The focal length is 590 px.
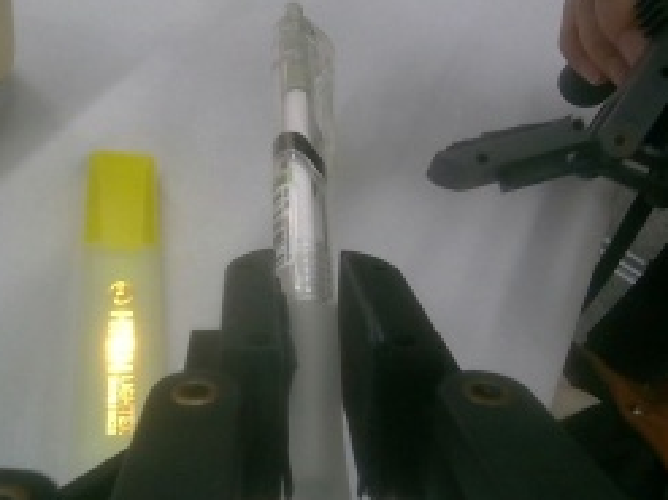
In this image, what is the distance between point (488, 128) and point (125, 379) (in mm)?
219

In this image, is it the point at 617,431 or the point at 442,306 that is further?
the point at 617,431

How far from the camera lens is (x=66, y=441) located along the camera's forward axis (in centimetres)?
15.2

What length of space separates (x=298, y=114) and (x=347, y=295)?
46mm

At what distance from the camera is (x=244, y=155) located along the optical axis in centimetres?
23.5

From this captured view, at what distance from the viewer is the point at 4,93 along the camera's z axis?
0.684ft

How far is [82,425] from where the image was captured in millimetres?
143

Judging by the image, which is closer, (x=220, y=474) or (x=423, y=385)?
(x=220, y=474)

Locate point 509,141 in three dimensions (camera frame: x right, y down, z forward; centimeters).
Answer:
(4.7, -2.9, 16.9)

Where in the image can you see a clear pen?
(301, 185)

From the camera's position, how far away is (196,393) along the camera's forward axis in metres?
0.07

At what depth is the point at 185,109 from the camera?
23.7 centimetres

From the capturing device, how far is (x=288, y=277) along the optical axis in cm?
9.2

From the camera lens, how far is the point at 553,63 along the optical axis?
357mm

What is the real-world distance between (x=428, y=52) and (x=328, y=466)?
0.913ft

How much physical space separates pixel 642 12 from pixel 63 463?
0.21 meters

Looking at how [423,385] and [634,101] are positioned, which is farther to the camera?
[634,101]

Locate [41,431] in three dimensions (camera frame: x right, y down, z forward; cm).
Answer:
(-8.1, 5.0, 15.1)
